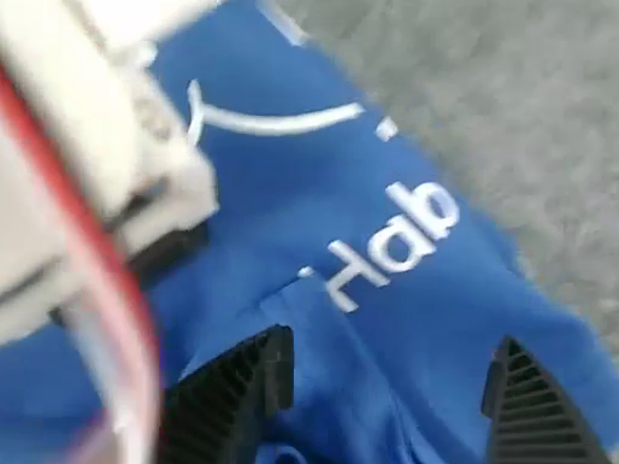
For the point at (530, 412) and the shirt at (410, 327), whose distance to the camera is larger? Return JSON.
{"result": "shirt at (410, 327)"}
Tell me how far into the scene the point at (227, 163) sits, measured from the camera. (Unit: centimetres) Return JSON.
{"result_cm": 17.0}
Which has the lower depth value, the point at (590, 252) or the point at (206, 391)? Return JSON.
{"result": "point at (206, 391)"}
